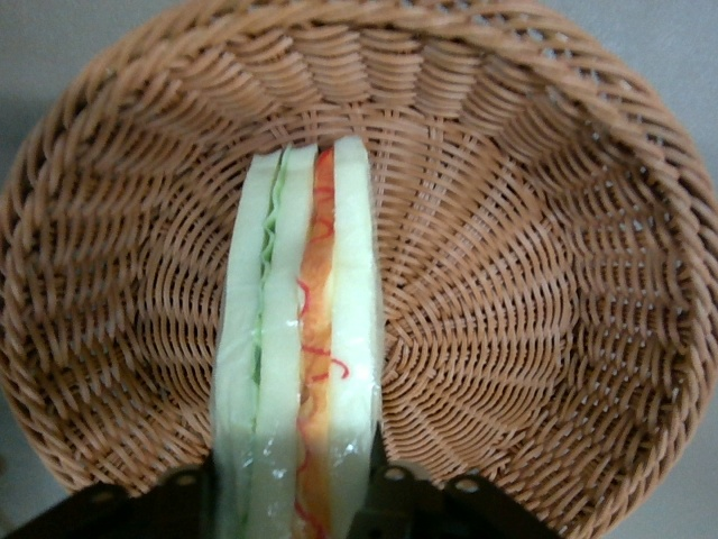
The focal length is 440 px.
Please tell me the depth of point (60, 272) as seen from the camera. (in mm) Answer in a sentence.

The depth of point (60, 272) is 174 mm.

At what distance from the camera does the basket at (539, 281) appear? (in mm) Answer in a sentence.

The depth of the basket at (539, 281) is 201 mm.

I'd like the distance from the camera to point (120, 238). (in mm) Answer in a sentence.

Seen from the camera, point (120, 238) lies at a depth of 190 mm.

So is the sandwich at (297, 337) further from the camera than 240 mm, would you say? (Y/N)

N.

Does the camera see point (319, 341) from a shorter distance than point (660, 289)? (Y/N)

Y.

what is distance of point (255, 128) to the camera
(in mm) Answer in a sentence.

The camera depth at point (255, 128) is 179 mm.

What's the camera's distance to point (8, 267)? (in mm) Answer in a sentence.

The range from the camera to point (8, 267) is 157 mm.

